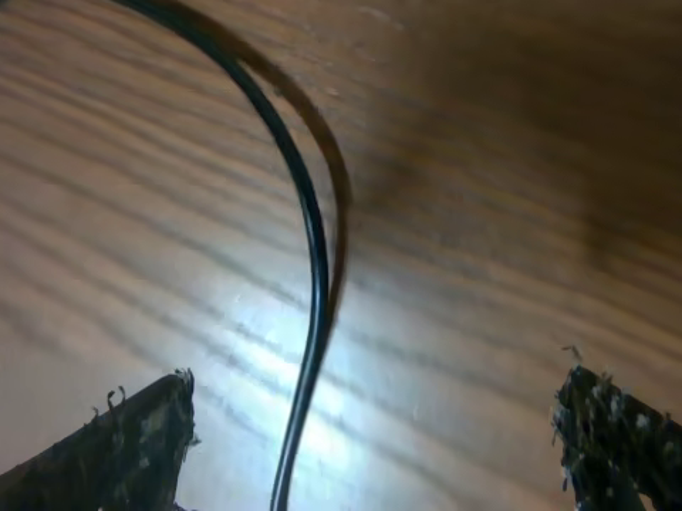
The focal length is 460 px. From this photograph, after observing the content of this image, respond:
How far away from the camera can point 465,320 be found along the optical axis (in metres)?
0.136

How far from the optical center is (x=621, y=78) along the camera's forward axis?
0.369ft

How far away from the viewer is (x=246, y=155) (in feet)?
0.456

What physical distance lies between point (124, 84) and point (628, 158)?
0.146 m

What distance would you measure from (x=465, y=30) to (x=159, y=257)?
115mm

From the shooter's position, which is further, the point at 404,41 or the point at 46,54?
the point at 46,54

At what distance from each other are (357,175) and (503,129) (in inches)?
1.65

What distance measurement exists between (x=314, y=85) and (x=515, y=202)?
65 mm

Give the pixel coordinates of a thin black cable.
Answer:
(317, 256)

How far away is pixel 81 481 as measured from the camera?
2.64 inches

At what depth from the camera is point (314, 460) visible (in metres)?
0.159

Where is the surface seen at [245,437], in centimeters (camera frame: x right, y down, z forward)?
(-3.3, 6.4, 16.3)

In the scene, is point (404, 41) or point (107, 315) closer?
point (404, 41)

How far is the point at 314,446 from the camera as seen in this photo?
0.157m

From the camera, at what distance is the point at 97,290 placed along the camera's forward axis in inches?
6.37

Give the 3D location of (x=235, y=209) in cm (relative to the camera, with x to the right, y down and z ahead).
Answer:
(-3.2, -1.4, 14.4)

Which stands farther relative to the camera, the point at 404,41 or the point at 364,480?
the point at 364,480

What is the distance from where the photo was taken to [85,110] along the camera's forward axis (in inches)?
5.79
